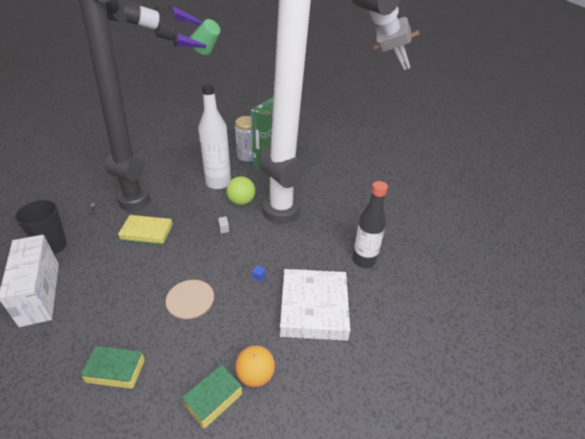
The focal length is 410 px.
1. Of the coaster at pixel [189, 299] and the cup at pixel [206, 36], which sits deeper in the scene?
cup
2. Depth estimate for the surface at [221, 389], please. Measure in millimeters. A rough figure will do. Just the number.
734
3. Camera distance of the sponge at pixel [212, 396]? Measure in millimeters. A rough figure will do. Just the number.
725
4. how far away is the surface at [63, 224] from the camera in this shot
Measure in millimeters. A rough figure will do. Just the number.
1090
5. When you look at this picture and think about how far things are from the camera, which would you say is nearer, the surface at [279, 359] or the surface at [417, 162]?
surface at [279, 359]
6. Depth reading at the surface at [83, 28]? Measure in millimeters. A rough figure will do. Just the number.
2256
